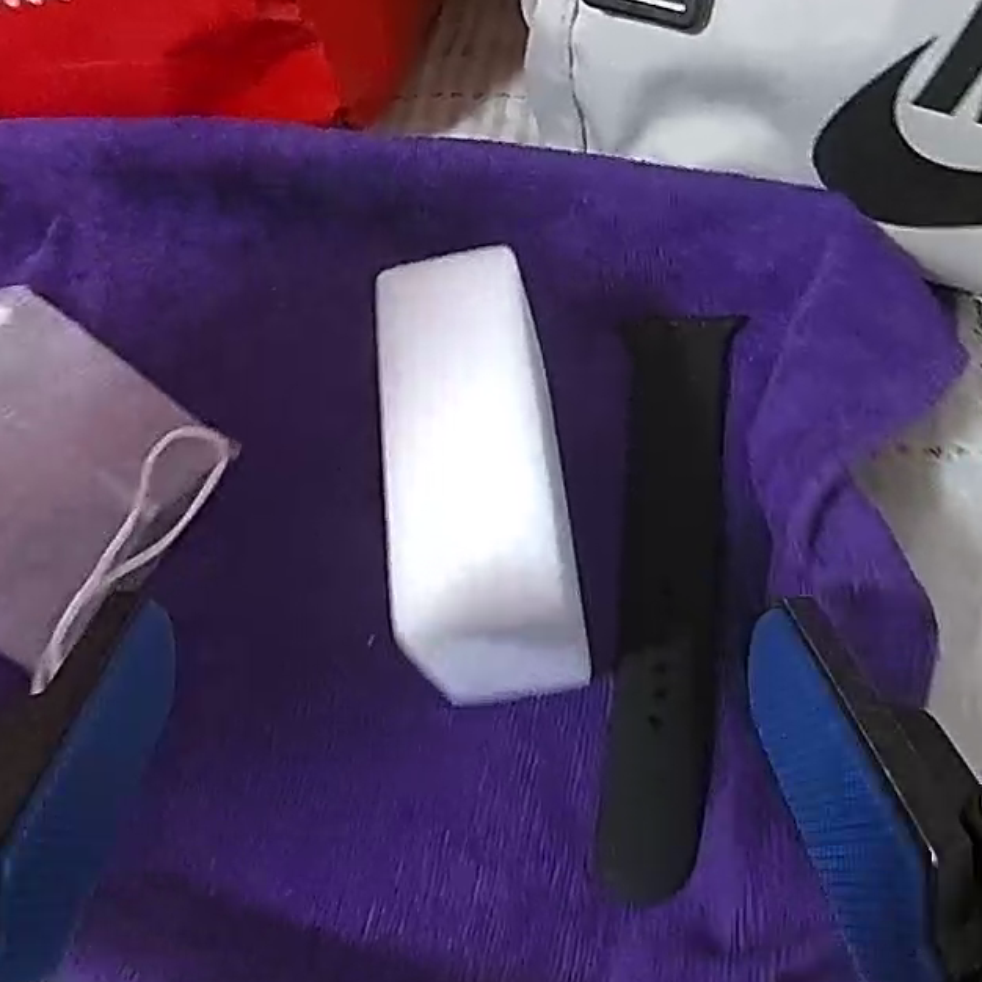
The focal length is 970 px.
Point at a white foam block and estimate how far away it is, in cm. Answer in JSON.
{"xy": [472, 476], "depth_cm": 17.0}
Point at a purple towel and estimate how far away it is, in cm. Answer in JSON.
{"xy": [350, 885], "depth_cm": 17.8}
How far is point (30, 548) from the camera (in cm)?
22.7
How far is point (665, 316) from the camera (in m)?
0.234
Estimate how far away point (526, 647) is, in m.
0.166
